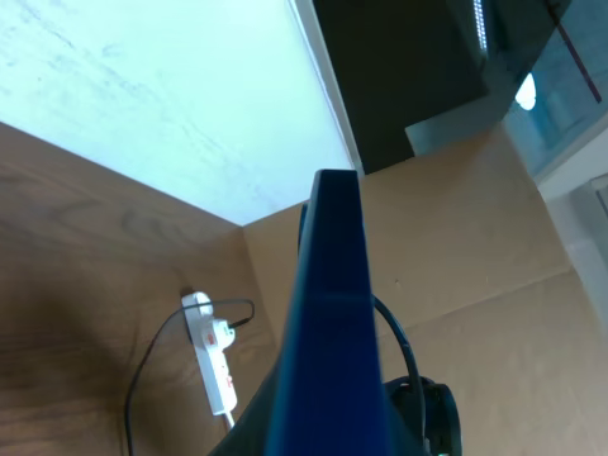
* **nearest pick (point 584,198, point 169,190):** point 169,190
* **point 340,126 z distance from camera:** 796 millimeters
* **point 63,141 depth (from camera):** 555 millimeters
* **distance from point 584,198 to point 169,190:** 3429 millimeters
* **distance camera to point 587,252:** 3201 millimeters
* **depth reading for point 599,354:** 897 millimeters
* **point 369,142–point 63,141 distance:** 705 millimeters
* **depth at point 369,142:** 1057 millimeters
